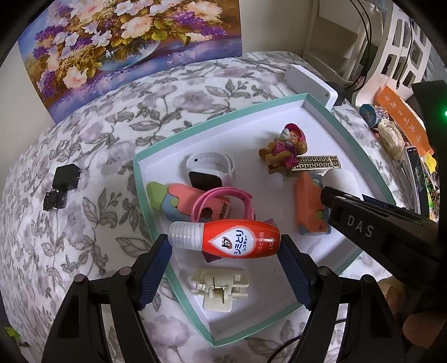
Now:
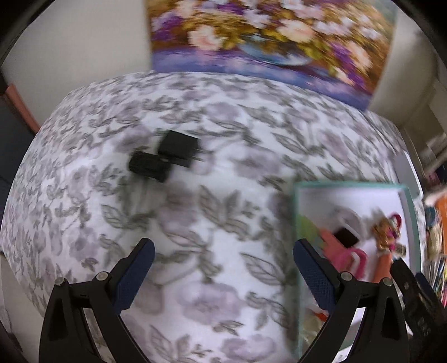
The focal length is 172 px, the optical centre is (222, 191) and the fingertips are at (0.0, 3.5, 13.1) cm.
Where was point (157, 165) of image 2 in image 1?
[55, 197]
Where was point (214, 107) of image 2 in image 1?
[86, 132]
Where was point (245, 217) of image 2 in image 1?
[113, 207]
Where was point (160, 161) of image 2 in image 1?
[55, 194]
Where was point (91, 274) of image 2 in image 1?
[51, 301]
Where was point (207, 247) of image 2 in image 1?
[95, 243]
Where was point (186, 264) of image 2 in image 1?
[88, 263]
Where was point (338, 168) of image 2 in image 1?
[199, 118]
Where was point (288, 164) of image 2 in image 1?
[141, 144]
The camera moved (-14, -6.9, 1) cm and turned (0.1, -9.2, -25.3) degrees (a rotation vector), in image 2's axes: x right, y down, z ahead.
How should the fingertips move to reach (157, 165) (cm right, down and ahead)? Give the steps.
In image 1: (55, 197)
Lens distortion: too large to triangulate
Depth ≈ 21.0 cm
Right of the camera ≈ -8.5 cm
Down from the camera ≈ -3.5 cm
Offset = (right, down, depth) − fingertips = (-8.5, -3.5, 21.0) − (0.0, 3.5, 13.1) = (-8.5, -7.0, 7.9) cm
Is that point where the fingertips would close? no
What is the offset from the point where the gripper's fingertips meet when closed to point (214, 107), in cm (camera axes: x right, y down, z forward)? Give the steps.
In image 1: (86, 132)
Lens distortion: too large to triangulate
Depth ≈ 27.1 cm
Right of the camera ≈ -1.5 cm
Down from the camera ≈ -14.6 cm
Offset = (right, down, depth) − fingertips = (-1.5, -14.6, 27.1) − (0.0, 3.5, 13.1) = (-1.5, -18.1, 14.0) cm
Is that point where the fingertips would close? no
